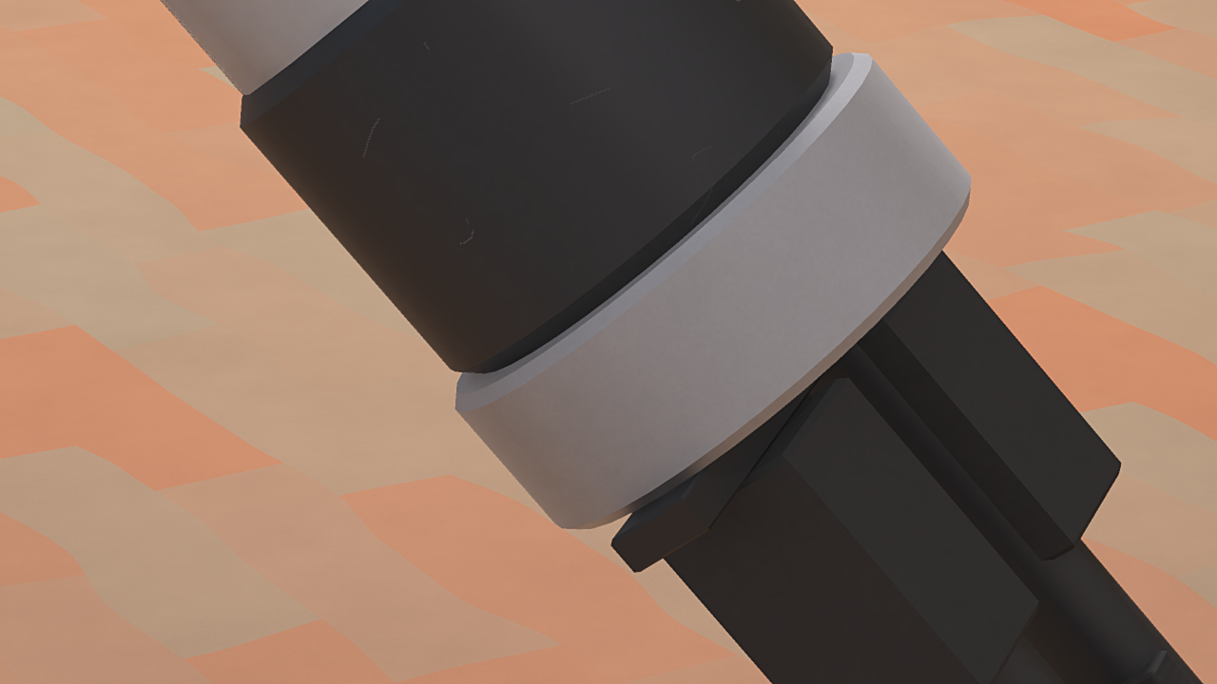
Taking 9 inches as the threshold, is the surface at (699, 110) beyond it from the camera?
Yes.
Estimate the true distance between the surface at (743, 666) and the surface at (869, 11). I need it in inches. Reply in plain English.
Taking depth into account, the surface at (743, 666) and the surface at (869, 11) are 25.3 inches apart.
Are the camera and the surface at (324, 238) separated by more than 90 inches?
No.
